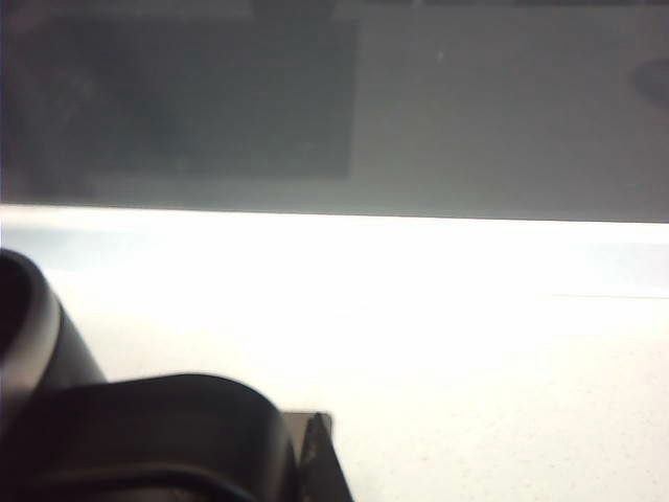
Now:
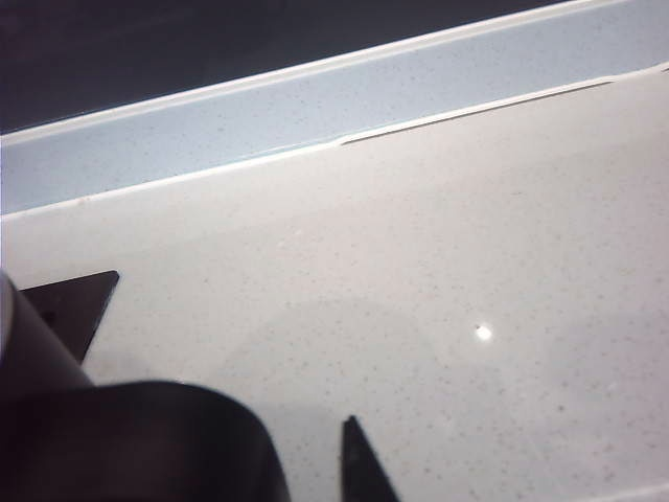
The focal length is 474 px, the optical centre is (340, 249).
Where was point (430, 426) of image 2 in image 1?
out of view
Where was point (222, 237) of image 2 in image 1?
[430, 400]
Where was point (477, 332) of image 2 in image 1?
out of view
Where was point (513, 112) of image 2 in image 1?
out of view
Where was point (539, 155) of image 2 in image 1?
out of view
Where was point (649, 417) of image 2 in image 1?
out of view
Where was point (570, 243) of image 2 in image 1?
out of view
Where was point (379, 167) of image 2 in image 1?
[575, 347]
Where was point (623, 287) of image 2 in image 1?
out of view
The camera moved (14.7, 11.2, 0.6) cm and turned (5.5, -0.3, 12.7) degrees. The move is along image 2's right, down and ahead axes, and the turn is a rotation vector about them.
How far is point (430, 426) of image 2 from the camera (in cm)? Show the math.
Match in image 1: out of view, so can't triangulate
Estimated depth ≈ 15.8 cm
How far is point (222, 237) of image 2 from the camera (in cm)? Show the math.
Match in image 1: (430, 400)
Lens distortion: small
Corrected for the turn = (430, 400) rotated by (-5.5, 0.3, -12.7) degrees = (473, 427)
Disparity in x = 473 - 222 = 251 px
Pixels from centre = 473 - 340 = 133 px
Depth = (focal length · move right - pixels from centre · move ahead) / disparity = (474 · 14.7 - 133 · 0.6) / 251 = (6967.8 - 79.8) / 251 = 6888 / 251 = 27.4 cm
